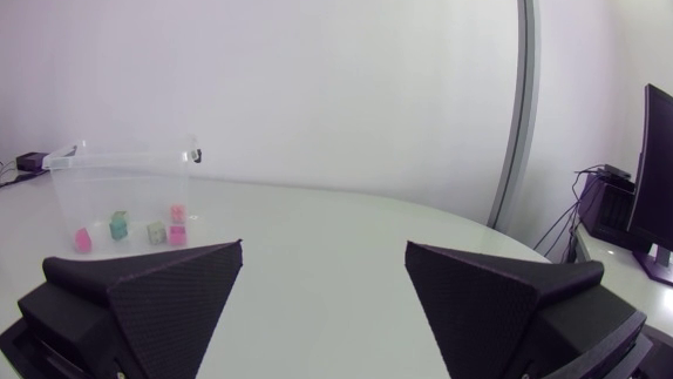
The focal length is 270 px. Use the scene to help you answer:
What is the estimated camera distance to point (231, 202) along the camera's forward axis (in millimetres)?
626

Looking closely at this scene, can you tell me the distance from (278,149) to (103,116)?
0.685 meters

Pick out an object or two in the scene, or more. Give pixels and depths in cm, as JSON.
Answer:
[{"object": "container", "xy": [124, 194], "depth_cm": 31.5}]

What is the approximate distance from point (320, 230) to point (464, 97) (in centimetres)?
62.3

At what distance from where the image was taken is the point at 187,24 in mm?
601

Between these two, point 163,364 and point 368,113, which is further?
point 368,113

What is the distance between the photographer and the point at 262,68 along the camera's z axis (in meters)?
0.680

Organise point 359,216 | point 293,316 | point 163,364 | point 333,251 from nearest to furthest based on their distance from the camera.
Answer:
1. point 163,364
2. point 293,316
3. point 333,251
4. point 359,216

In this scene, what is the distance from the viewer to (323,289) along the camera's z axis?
377 mm

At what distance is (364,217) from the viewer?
0.641 metres

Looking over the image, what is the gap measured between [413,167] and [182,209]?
26.26 inches

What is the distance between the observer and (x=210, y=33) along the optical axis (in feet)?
2.045

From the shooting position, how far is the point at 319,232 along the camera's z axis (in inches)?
21.30

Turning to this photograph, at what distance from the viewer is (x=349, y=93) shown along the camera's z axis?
72.8 cm

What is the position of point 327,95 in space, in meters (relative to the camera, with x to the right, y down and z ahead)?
(-0.024, -0.266, 0.726)

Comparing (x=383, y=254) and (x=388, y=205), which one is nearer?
(x=383, y=254)

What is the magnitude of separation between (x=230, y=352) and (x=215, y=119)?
26.09 inches

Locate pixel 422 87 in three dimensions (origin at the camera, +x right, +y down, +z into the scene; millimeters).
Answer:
(263, -307, 738)
